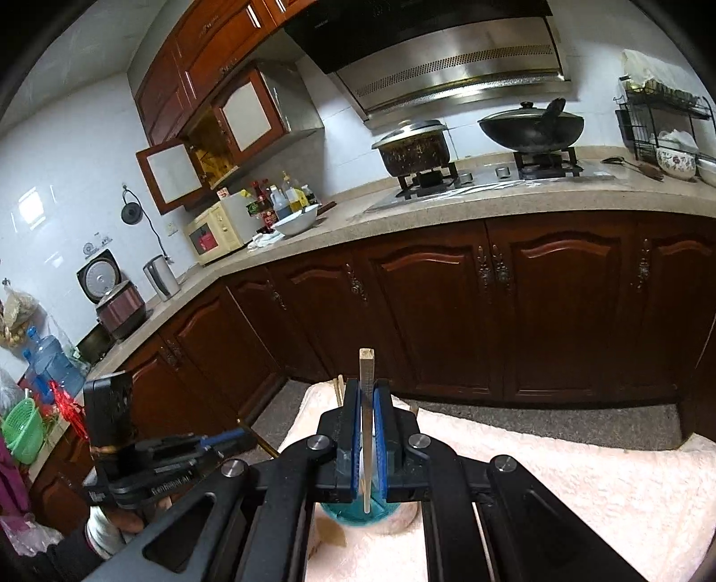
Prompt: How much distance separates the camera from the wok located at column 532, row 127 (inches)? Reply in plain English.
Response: It's roughly 18.4 inches from the lens.

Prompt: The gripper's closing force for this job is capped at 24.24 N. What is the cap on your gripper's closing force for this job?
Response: 24.24 N

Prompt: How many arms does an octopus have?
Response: An octopus has eight arms.

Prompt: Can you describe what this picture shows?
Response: A black gripper holds a thin light-coloured stick above a pale pink cloth in a kitchen with dark reddish-brown cabinets, a stove and a range hood, while another gripper device is held at the left.

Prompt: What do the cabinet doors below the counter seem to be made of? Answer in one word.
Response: Wood

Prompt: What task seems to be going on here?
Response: A thin stick seems to be being put into or taken out of a teal container.

